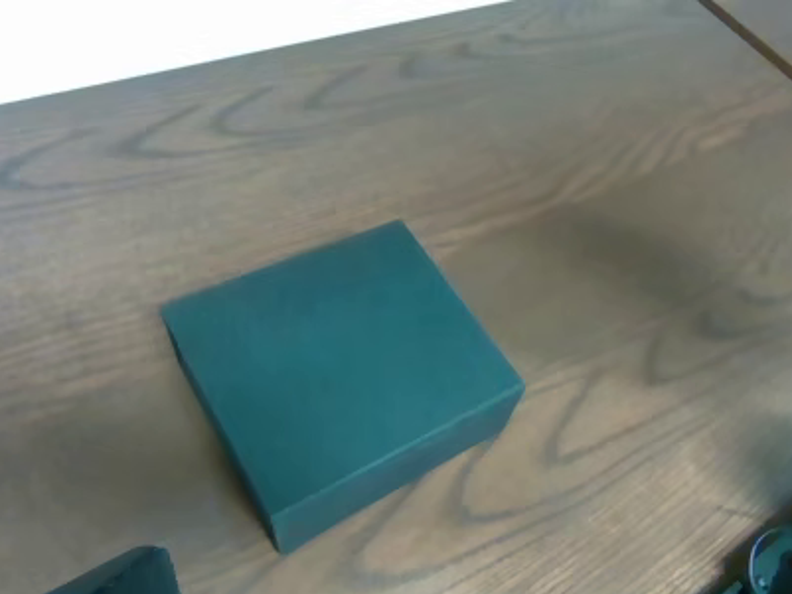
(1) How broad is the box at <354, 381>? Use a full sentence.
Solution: The estimated width of the box at <354, 381> is 19.9 centimeters.
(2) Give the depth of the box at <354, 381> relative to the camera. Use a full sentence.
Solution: The distance from the camera to the box at <354, 381> is 45.1 centimeters.
